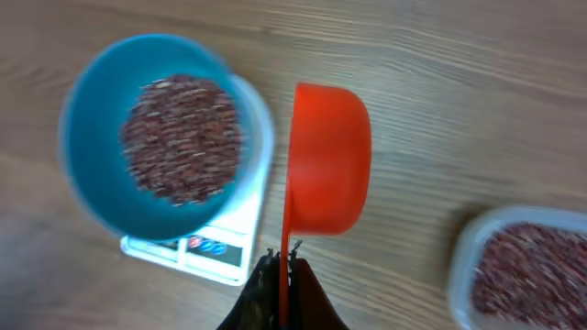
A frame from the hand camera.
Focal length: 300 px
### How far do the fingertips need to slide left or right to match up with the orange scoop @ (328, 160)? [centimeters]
Measured left/right from the fingertips, the orange scoop @ (328, 160) sits 1.2 cm to the right.

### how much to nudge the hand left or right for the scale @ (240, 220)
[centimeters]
Taken left-right from the claw, the scale @ (240, 220) is located 5.3 cm to the left.

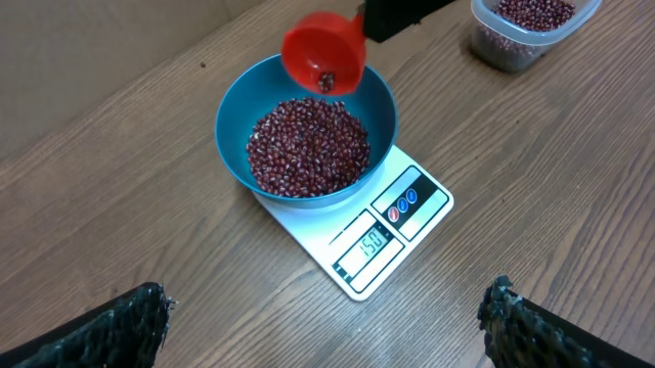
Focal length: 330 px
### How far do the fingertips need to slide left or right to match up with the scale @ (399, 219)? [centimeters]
Measured left/right from the fingertips, the scale @ (399, 219) sits 7.3 cm to the right.

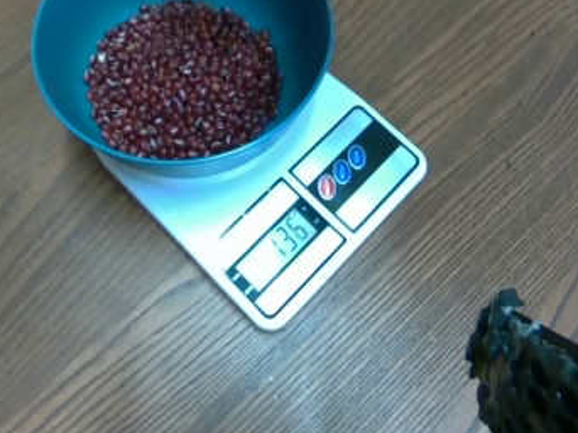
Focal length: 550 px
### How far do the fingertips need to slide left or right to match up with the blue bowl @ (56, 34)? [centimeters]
Measured left/right from the fingertips, the blue bowl @ (56, 34) sits 9.7 cm to the left.

